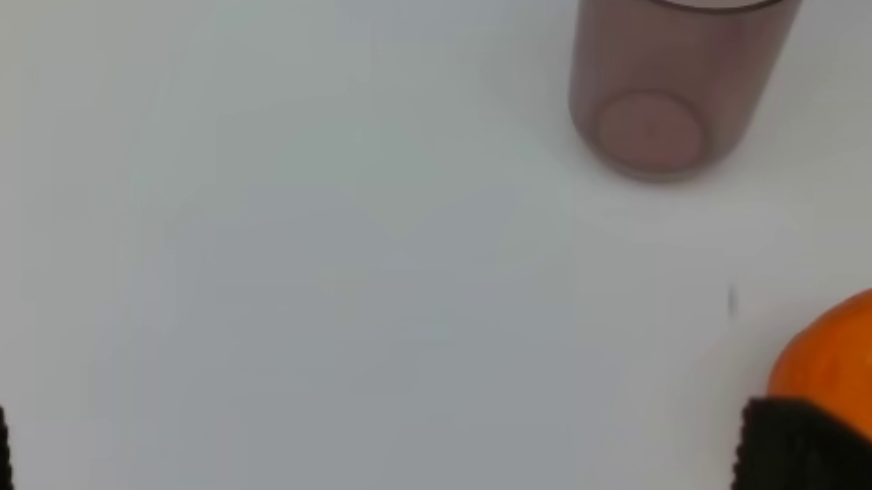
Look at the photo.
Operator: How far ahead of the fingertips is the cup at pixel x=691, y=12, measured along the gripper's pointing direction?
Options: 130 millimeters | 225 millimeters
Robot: 225 millimeters
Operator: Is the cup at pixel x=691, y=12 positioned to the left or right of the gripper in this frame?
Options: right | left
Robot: right
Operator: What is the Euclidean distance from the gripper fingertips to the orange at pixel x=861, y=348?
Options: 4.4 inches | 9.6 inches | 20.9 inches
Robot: 9.6 inches
